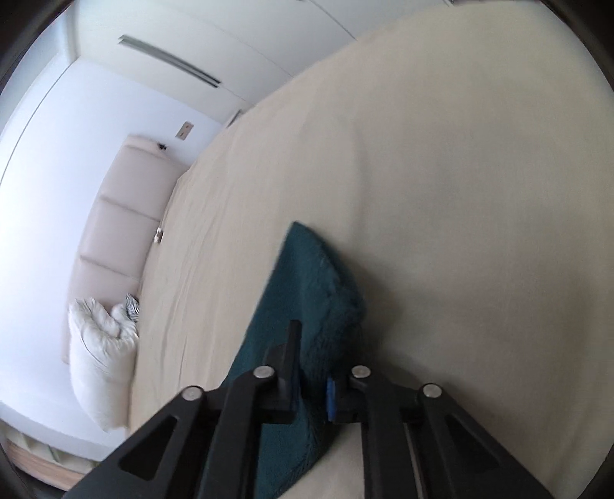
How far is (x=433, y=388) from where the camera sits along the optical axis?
0.067 metres

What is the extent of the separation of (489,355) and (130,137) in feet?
6.956

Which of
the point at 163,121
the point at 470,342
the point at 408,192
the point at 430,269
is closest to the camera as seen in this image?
the point at 470,342

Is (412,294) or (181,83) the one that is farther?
(181,83)

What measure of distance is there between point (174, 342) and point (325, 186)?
13.45 inches

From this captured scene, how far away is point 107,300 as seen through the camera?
1.199 meters

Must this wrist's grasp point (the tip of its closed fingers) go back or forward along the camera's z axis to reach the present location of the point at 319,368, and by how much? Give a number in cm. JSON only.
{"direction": "back", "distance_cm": 3.7}

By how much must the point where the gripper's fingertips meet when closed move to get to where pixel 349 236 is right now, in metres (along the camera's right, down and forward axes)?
(0.025, -0.056, 0.015)

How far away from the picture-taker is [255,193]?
27.5 cm

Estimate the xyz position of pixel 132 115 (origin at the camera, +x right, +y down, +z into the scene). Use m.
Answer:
(-1.444, -1.252, 1.226)

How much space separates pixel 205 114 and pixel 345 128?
206.2 centimetres

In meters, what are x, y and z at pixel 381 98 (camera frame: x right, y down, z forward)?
(0.068, -0.155, 0.167)

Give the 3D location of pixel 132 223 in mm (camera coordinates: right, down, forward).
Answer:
(-1216, -305, 1286)

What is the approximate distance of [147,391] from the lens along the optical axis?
472mm

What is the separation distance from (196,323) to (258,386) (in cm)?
24.7

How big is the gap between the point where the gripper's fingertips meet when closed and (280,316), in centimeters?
3.2

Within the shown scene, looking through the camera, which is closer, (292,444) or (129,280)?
(292,444)

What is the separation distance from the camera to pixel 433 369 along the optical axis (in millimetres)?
84

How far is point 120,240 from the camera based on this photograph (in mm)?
1246

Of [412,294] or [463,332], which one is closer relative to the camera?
[463,332]

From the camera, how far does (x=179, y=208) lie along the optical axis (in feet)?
2.642

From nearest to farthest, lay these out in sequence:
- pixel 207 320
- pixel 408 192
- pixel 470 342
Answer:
pixel 470 342, pixel 408 192, pixel 207 320

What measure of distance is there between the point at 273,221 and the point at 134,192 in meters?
1.668

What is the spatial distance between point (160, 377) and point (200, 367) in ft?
0.781

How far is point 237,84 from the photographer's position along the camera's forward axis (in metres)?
1.226

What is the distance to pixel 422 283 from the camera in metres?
0.101

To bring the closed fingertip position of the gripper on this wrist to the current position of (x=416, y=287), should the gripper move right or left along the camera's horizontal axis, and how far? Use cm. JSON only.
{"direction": "right", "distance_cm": 5.0}
